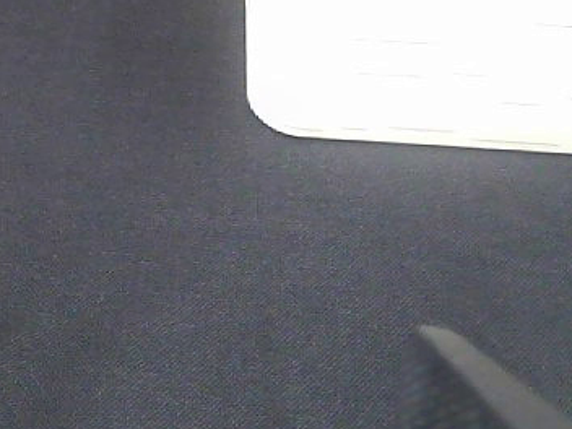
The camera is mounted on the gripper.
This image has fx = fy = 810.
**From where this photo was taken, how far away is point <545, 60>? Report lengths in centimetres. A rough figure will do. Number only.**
41

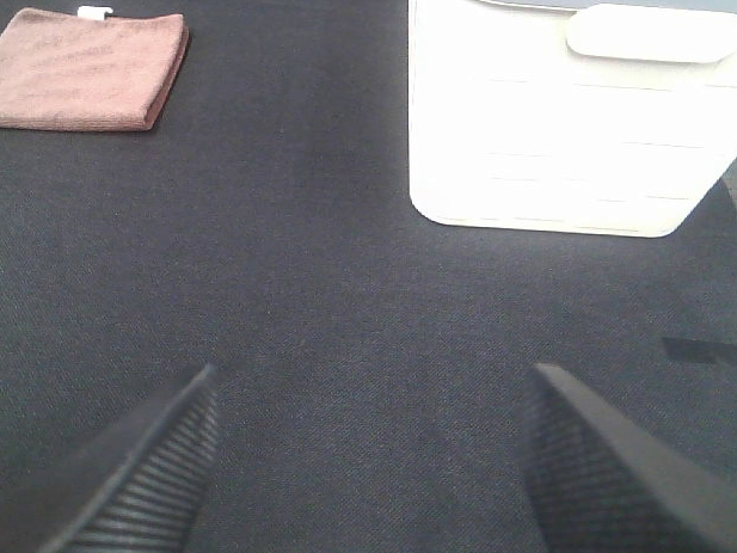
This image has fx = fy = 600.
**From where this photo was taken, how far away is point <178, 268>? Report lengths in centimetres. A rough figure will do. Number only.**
43

